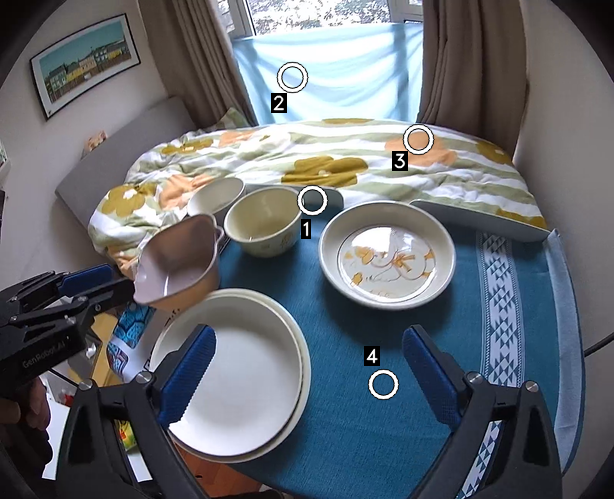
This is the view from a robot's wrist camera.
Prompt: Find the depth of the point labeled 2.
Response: approximately 112.4 cm

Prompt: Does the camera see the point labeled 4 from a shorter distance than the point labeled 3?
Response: yes

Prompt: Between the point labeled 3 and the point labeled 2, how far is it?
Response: approximately 90.4 cm

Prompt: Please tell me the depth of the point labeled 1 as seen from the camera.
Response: approximately 38.0 cm

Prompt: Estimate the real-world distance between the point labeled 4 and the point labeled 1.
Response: approximately 29.3 cm

